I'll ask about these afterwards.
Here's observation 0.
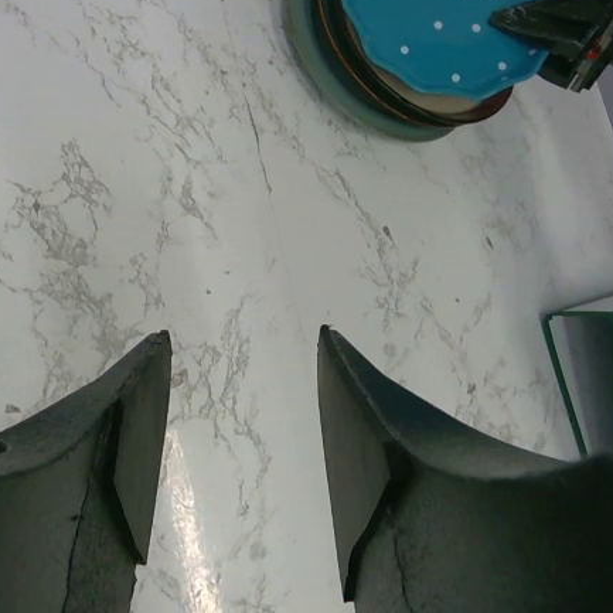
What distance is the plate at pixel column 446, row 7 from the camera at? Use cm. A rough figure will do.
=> about 48 centimetres
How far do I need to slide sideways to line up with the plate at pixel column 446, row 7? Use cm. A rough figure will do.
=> right by 17 centimetres
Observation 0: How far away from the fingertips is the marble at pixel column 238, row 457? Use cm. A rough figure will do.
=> about 27 centimetres
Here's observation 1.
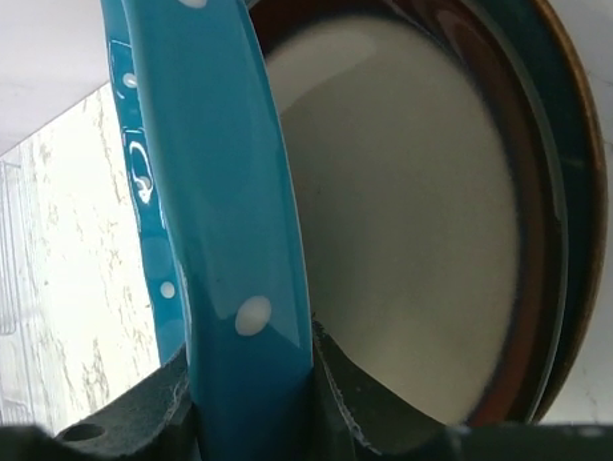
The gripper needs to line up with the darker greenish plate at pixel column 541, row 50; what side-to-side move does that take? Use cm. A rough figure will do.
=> right by 7 centimetres
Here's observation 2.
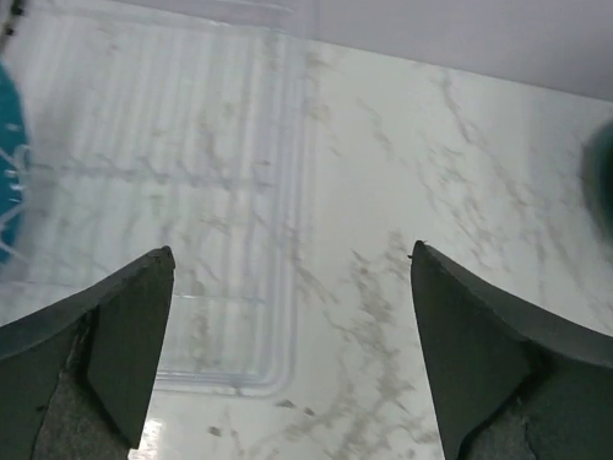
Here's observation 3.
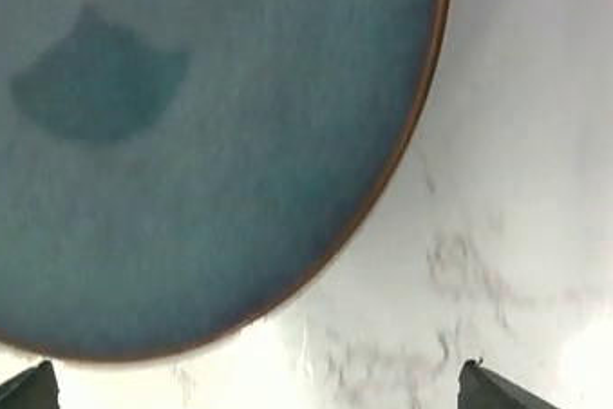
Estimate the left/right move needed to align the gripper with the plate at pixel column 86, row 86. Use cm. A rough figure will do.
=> left by 5 centimetres
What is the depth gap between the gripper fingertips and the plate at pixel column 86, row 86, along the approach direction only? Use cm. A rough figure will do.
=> about 10 centimetres
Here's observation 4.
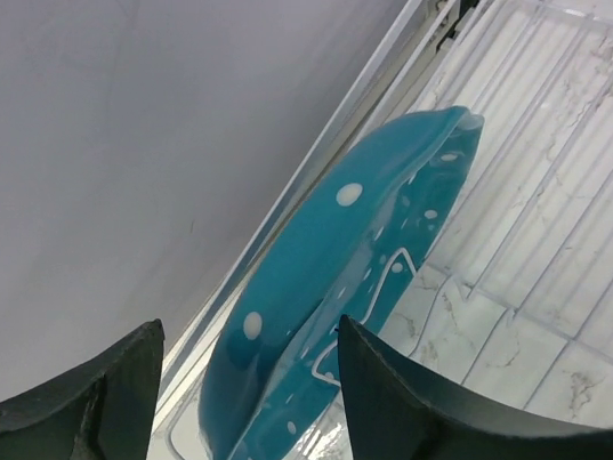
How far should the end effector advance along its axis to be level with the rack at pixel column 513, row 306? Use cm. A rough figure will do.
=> about 8 centimetres
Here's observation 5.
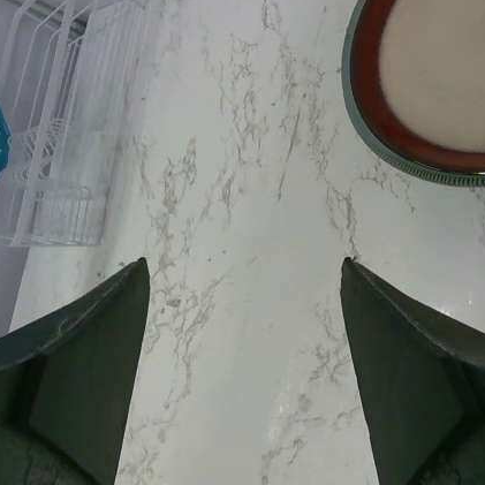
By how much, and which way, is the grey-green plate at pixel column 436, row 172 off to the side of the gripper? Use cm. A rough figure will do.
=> right by 11 centimetres
